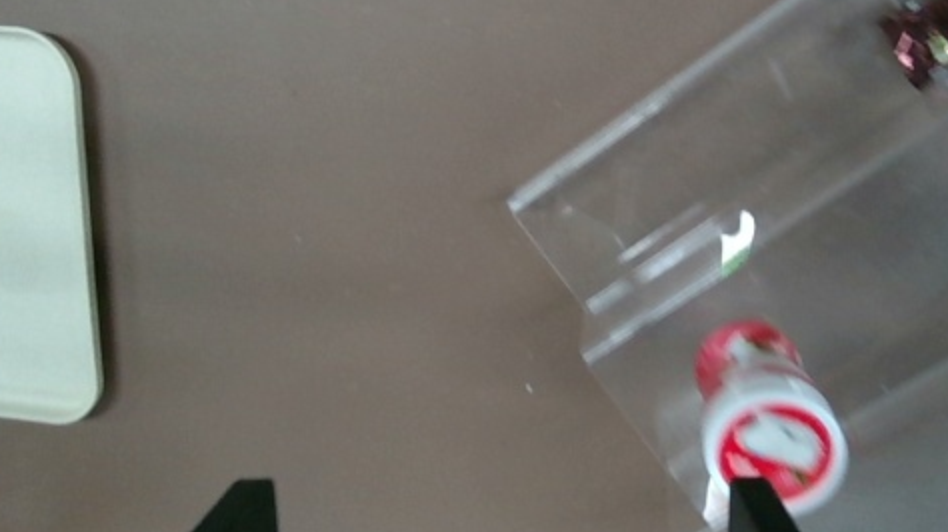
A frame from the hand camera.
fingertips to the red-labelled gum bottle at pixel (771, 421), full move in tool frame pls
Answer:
9.3 centimeters to the right; 4.4 centimeters down; 14.2 centimeters forward
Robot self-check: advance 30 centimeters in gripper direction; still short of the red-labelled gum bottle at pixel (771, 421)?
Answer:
No
